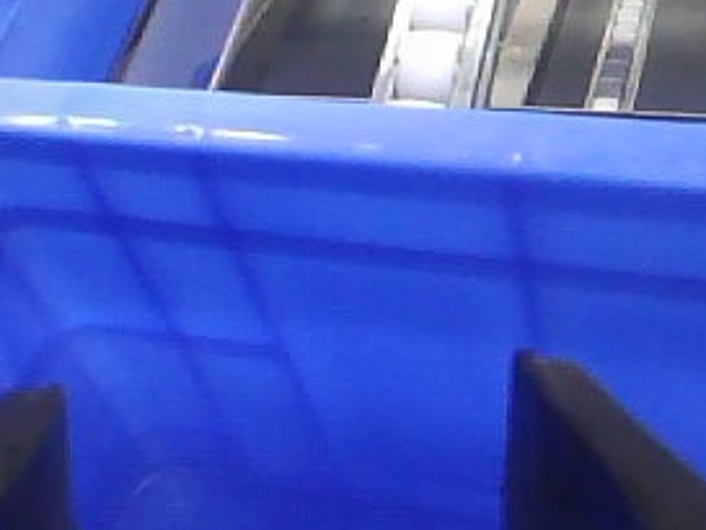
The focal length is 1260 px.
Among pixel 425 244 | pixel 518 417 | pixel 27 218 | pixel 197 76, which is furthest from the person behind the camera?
pixel 197 76

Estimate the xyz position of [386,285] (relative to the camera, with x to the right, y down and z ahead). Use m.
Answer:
(0.007, 0.004, 0.270)

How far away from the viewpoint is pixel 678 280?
24.2cm

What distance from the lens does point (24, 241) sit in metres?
0.292

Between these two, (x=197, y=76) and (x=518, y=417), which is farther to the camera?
(x=197, y=76)

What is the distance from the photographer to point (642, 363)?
26.9cm

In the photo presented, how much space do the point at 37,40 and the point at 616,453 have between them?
360mm

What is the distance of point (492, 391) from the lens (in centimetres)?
29.7

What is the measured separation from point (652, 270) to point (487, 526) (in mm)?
135

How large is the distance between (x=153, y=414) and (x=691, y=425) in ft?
0.481

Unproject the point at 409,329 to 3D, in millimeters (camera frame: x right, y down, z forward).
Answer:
(12, 14, 282)

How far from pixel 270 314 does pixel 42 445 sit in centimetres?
18.9

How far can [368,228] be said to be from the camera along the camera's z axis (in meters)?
0.253

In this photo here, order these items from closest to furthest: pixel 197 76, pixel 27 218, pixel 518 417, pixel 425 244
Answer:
pixel 518 417, pixel 425 244, pixel 27 218, pixel 197 76

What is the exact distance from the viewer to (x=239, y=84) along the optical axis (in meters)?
0.463

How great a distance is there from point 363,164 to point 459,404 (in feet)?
0.296

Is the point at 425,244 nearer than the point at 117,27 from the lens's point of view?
Yes

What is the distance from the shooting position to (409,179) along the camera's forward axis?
0.236m

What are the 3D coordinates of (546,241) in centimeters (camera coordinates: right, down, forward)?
(3.6, -0.5, 24.2)

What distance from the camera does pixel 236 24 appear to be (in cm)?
46.2

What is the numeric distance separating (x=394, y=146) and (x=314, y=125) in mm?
17

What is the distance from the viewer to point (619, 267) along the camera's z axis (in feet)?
0.797
